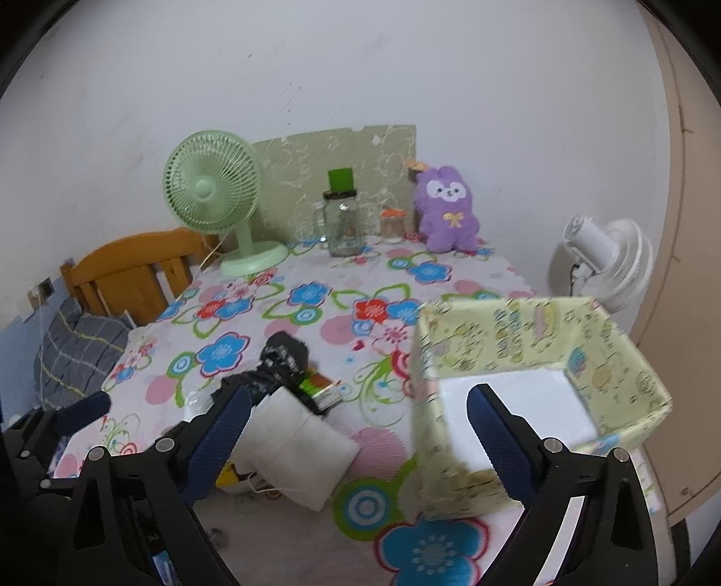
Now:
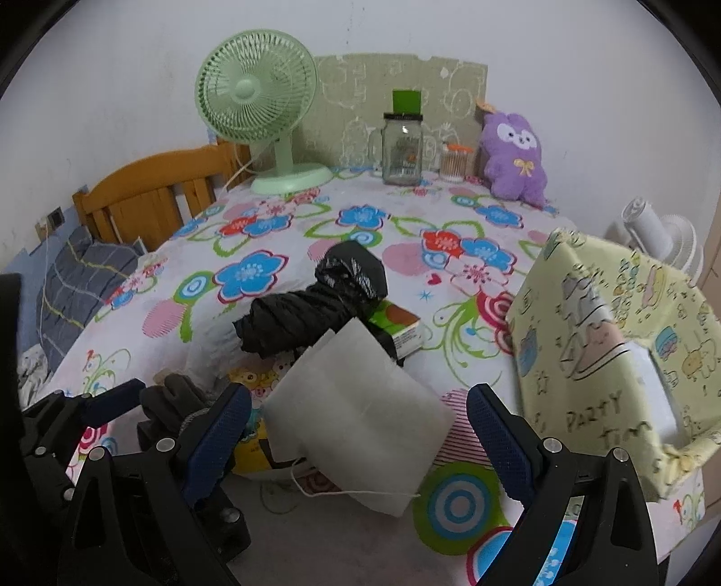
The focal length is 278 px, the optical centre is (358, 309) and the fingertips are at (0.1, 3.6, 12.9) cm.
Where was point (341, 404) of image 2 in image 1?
[272, 438]
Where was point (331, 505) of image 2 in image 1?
[280, 508]
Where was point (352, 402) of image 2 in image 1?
[279, 437]
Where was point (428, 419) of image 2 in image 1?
[334, 450]
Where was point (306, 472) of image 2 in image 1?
[260, 484]
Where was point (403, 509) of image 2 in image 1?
[321, 506]
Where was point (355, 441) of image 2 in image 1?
[281, 460]
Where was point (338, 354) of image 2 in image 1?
[270, 408]
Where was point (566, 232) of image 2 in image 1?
[429, 305]
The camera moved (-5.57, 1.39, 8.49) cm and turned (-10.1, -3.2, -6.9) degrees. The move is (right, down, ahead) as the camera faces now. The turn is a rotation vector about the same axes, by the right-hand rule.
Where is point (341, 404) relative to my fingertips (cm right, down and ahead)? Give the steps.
In image 1: (272, 438)
Lens distortion: too large to triangulate
Estimated depth: about 12.0 cm
Right of the camera: about -0.8 cm
Down from the camera: about 4.3 cm
Offset = (right, down, depth) - fingertips = (-0.8, 4.3, 12.0) - (0.1, 3.6, 12.9) = (-0.9, 0.7, -0.9) cm
Between the fingers? yes
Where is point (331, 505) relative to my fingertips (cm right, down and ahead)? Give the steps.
In image 1: (280, 508)
Lens distortion: too large to triangulate
Estimated depth: about 12.2 cm
Right of the camera: about -1.4 cm
Down from the camera: about 10.6 cm
Offset = (right, down, depth) - fingertips = (-1.4, 10.6, 12.2) - (0.1, 3.6, 12.9) = (-1.5, 7.0, -0.7) cm
Between the fingers? no
